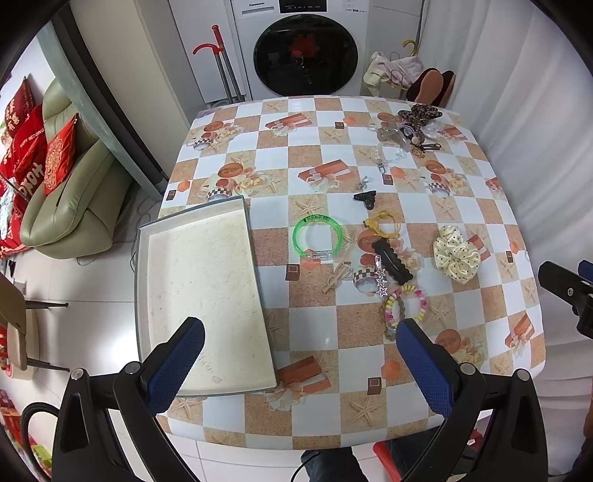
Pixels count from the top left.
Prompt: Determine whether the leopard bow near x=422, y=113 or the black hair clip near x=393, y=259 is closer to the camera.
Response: the black hair clip

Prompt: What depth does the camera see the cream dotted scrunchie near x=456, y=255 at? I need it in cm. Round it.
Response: 29 centimeters

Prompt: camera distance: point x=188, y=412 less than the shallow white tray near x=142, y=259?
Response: yes

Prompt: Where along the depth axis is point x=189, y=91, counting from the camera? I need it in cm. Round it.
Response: 78 centimeters

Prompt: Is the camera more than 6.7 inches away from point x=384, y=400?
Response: yes

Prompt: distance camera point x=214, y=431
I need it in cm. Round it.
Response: 24 centimeters

